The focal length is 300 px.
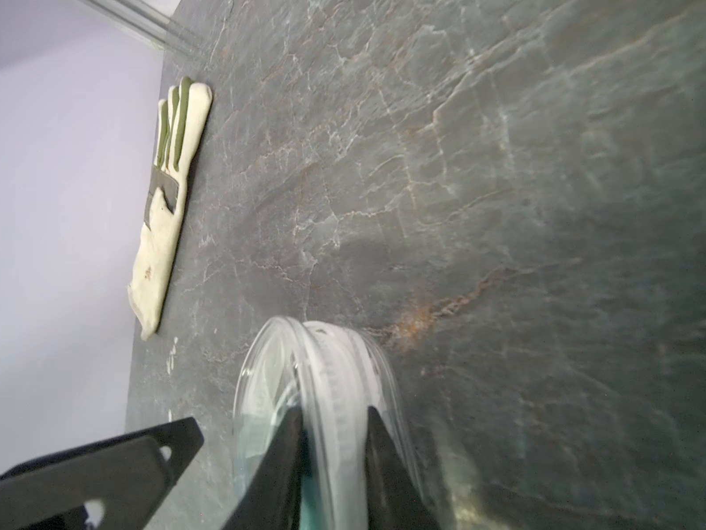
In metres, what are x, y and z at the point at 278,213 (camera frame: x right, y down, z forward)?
(-0.047, -0.030, 0.180)

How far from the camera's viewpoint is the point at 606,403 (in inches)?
3.18

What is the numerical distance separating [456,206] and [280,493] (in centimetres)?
9.5

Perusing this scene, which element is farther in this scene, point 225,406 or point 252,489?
point 225,406

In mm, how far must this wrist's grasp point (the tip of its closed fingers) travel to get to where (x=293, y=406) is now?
13

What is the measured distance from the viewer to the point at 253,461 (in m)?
0.122

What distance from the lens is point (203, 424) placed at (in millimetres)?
222

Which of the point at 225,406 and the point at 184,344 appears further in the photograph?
the point at 184,344

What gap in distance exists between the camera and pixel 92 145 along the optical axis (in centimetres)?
38.2

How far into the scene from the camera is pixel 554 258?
0.090 metres

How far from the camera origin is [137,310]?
34.3 cm

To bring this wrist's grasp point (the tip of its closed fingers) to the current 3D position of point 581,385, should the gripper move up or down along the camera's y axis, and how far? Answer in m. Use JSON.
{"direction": "up", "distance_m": 0.019}

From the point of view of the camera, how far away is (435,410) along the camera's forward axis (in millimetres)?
108

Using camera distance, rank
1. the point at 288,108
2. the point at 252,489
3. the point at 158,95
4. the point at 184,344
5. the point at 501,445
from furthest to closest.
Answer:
the point at 158,95, the point at 184,344, the point at 288,108, the point at 501,445, the point at 252,489

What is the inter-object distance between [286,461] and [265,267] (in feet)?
0.413

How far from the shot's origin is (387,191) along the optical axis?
0.422ft

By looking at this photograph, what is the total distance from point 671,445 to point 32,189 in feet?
1.843

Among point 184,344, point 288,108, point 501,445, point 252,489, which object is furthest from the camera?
point 184,344

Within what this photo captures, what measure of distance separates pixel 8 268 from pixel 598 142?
54.3 cm

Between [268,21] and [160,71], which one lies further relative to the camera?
[160,71]

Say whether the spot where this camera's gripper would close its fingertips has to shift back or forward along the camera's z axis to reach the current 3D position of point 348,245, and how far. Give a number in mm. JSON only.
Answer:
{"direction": "forward", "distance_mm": 45}

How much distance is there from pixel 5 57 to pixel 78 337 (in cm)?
33.8

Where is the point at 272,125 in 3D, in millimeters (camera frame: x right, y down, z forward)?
(-55, -88, 194)

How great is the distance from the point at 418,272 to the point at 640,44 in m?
0.082

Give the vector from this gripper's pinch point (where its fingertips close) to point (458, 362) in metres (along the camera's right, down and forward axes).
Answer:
(0.043, -0.018, 0.008)

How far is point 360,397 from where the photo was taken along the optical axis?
0.328ft

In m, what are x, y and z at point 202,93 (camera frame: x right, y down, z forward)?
(-0.142, -0.151, 0.264)
